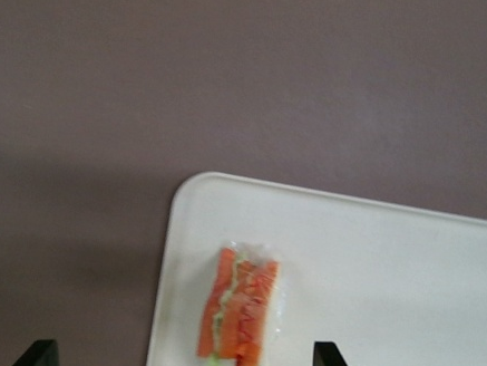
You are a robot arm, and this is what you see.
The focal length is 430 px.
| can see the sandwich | Y |
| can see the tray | Y |
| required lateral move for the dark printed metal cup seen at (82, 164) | can't see any dark printed metal cup |
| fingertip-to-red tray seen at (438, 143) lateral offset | not visible |
